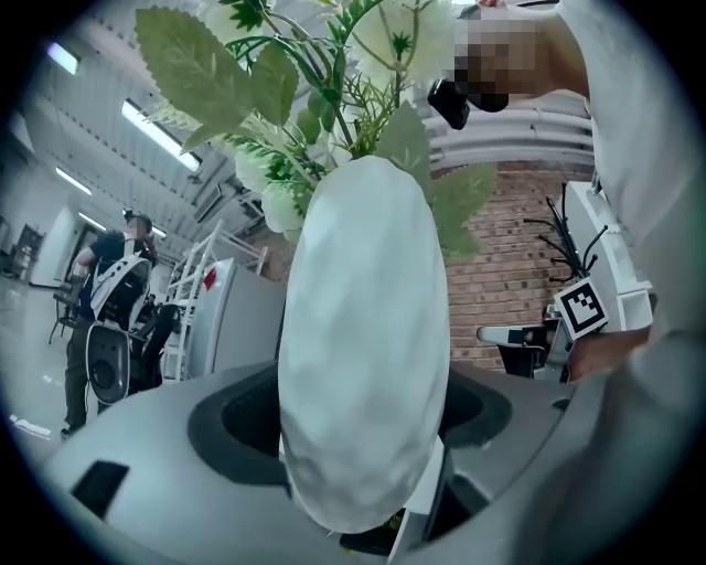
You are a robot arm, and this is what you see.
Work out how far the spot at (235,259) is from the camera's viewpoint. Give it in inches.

The spot at (235,259) is at a depth of 67.2 inches.

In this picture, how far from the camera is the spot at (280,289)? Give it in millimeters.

The spot at (280,289) is at a depth of 1293 millimeters.

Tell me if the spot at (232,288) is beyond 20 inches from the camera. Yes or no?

Yes.

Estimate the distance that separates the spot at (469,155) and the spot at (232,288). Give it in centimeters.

The segment joining the spot at (469,155) and the spot at (232,288) has a length of 209.1 centimeters.

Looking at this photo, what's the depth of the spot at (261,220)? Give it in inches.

The spot at (261,220) has a depth from the camera of 88.9 inches.

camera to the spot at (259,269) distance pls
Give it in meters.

The spot at (259,269) has a depth from the camera of 1.648 meters.

